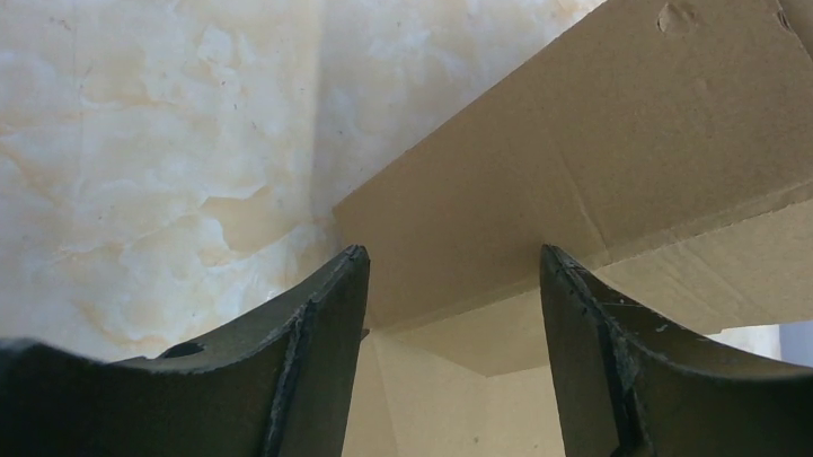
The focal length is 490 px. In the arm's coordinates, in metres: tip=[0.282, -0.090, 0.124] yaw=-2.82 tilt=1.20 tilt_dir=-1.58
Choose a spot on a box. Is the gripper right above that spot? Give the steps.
Box: at (662, 150)
Spot straight below the gripper: (302, 272)
Offset right in the image ~ 0.027 m
Offset up in the image ~ 0.027 m
Image right, in the arm's axes = (cos(yaw), sin(yaw)) = (cos(-2.82), sin(-2.82)) = (-0.949, -0.316)
Image up, in the arm's axes = (-sin(yaw), cos(yaw)) = (0.316, -0.949)
Move = offset right * image right + offset up * image up = 0.027 * (-0.949, -0.316) + 0.027 * (0.316, -0.949) = (-0.017, -0.034) m
Target = tip + move = (0.282, -0.090) + (-0.017, -0.034) = (0.265, -0.124) m
Distance to move = sqrt((-0.017)**2 + (-0.034)**2) = 0.038 m
Lined up (within 0.02 m)? 0.038 >= 0.02, so no
